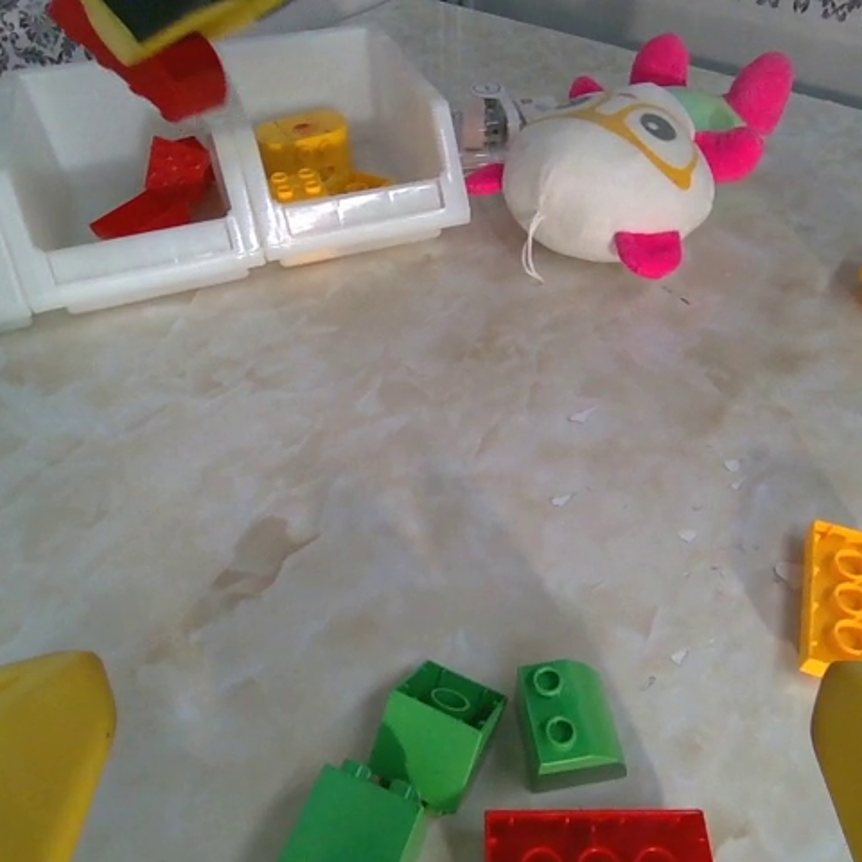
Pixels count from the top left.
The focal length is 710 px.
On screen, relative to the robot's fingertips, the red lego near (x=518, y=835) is lower.
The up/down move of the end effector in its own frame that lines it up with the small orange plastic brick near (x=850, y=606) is 10.1 centimeters down.
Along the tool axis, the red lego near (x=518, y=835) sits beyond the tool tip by 6.2 centimeters.
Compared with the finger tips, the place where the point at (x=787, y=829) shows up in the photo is lower.
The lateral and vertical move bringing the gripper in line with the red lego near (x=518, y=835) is 1.6 centimeters right and 12.1 centimeters down.
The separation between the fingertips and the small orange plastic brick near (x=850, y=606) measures 22.7 centimeters.
